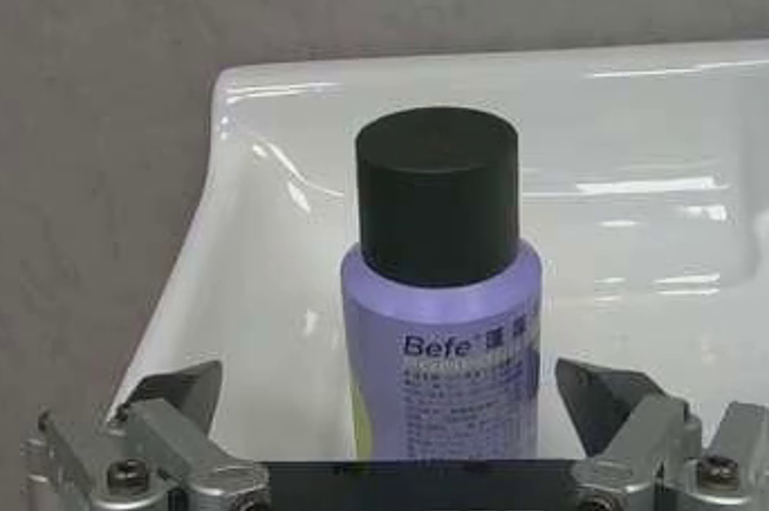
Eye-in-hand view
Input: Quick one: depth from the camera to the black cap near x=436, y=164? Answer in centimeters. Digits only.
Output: 16.9
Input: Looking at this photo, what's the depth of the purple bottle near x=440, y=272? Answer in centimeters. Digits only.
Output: 17.5
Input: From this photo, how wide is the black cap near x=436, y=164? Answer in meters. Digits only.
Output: 0.031
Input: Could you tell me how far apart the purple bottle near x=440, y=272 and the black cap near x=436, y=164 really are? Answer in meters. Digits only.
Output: 0.022
